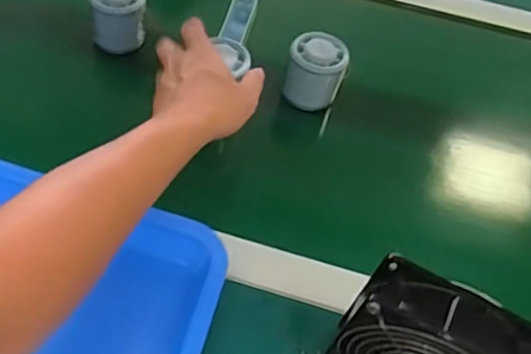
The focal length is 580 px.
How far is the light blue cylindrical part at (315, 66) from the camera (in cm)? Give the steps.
Edges: (314, 31), (314, 112)
Actual span ≈ 8.3 cm
Span in pixels = 112 − 31 = 81 px
Distance from the camera = focal length × actual span ÷ span in pixels = 580 × 8.3 ÷ 81 = 59.4 cm
